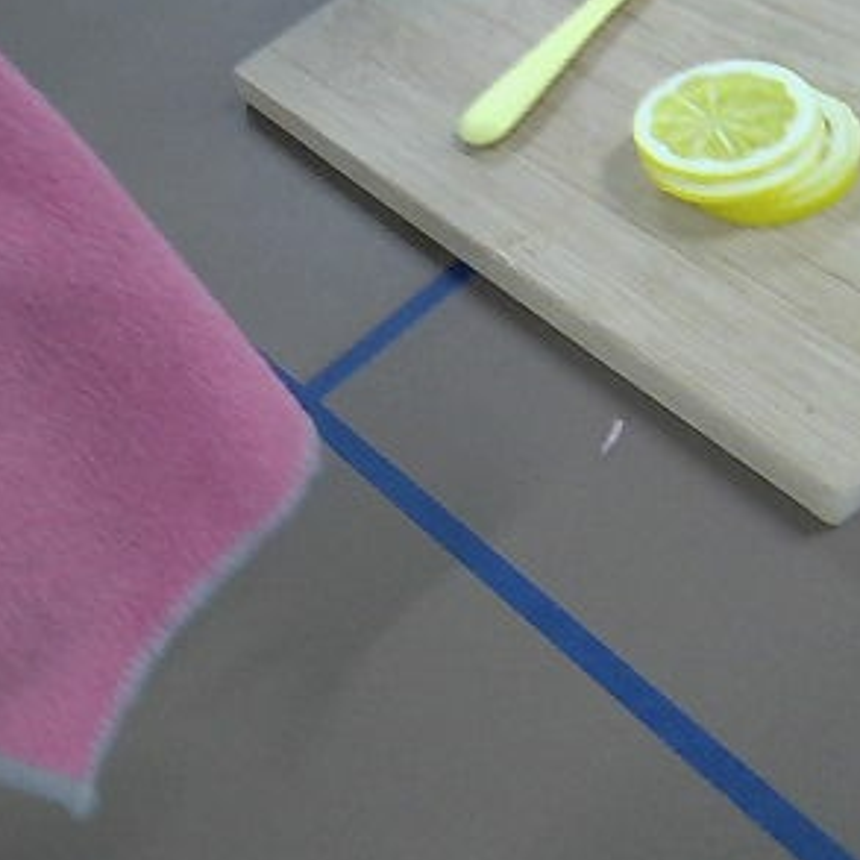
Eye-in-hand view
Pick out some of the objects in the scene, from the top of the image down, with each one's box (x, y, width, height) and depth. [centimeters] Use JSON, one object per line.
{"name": "lemon slice", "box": [631, 59, 194, 123], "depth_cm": 45.9}
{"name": "lemon slice", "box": [643, 112, 191, 99], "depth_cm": 44.0}

